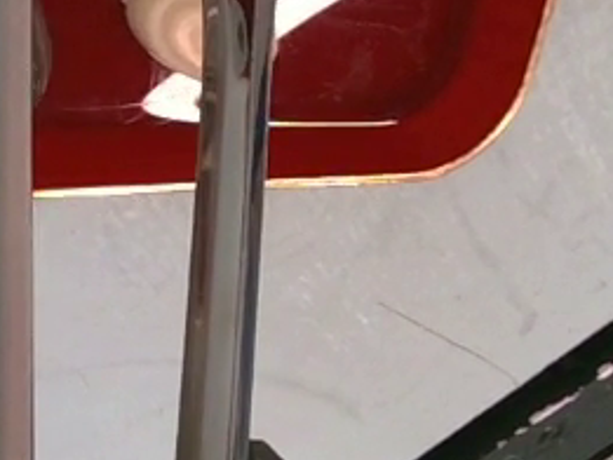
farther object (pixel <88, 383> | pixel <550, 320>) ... pixel <550, 320>
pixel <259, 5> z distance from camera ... 13.4 cm
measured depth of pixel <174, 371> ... 31.1 cm
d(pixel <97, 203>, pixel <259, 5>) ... 14.9 cm
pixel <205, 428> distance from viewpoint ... 12.1 cm
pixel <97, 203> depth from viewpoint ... 27.2 cm
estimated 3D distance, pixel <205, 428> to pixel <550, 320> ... 26.1 cm
